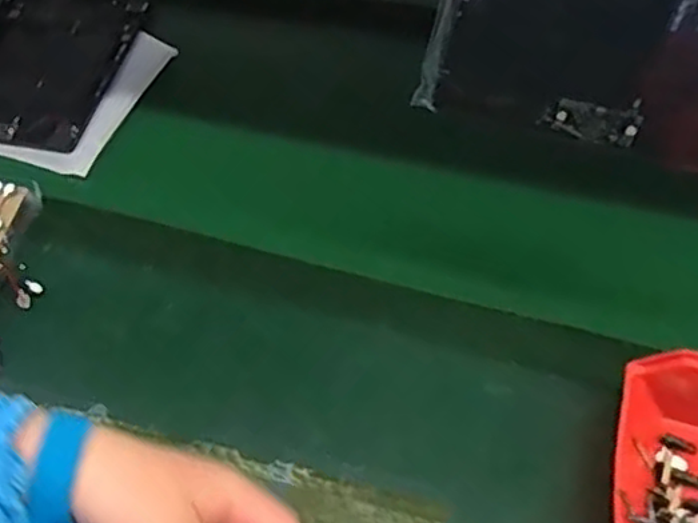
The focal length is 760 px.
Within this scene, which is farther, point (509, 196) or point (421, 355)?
point (509, 196)

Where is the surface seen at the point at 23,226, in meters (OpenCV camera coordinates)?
(-0.242, -0.027, 0.528)

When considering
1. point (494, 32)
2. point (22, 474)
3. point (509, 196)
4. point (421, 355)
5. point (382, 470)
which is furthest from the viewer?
point (509, 196)

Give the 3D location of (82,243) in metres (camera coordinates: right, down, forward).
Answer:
(-0.200, -0.014, 0.539)

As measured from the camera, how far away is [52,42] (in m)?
0.691

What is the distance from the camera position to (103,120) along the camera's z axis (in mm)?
622

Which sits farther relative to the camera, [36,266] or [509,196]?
[509,196]

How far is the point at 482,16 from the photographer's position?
374 mm

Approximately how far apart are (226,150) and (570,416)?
12.65 inches

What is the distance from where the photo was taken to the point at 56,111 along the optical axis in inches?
24.81

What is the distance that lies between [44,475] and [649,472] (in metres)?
0.332

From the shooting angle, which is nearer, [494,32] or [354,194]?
[494,32]

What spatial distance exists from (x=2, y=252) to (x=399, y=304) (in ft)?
0.904

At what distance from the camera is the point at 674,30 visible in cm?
34.7

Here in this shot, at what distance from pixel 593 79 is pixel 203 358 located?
0.907 ft

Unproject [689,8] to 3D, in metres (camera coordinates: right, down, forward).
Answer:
(0.130, -0.101, 0.338)

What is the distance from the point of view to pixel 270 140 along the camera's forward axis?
627 mm

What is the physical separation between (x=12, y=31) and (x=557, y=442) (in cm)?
60.0

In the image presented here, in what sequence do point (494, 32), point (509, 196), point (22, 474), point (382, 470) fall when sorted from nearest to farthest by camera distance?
point (22, 474)
point (494, 32)
point (382, 470)
point (509, 196)

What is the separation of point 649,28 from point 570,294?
236 mm

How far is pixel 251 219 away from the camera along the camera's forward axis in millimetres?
592

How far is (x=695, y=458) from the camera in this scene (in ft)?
1.584

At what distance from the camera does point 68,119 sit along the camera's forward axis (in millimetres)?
627
